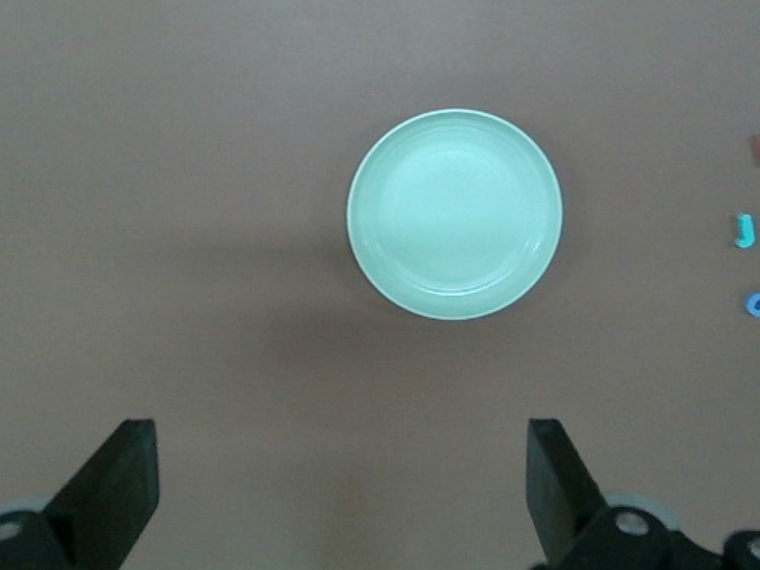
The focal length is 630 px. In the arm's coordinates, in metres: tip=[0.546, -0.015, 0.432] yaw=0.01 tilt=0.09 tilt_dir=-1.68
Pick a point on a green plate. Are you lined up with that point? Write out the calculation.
Green plate: at (455, 196)
Where the gripper would land: (377, 182)
Offset right in the picture ≈ 0.073 m
Offset up in the picture ≈ -0.017 m
Picture right, in the arm's axes = (cos(yaw), sin(yaw)) = (cos(0.01), sin(0.01)) = (1.000, 0.010)
Picture up, in the arm's axes = (-sin(yaw), cos(yaw)) = (-0.010, 1.000)
Move = offset right × picture right + offset up × picture up = 0.073 × (1.000, 0.010) + (-0.017) × (-0.010, 1.000) = (0.073, -0.016) m
Goal = tip + move = (0.546, -0.015) + (0.073, -0.016) = (0.619, -0.031) m
Length of the move = √(0.073² + (-0.016)²) = 0.075 m
Lined up (within 0.02 m)? 0.075 ≥ 0.02, so no
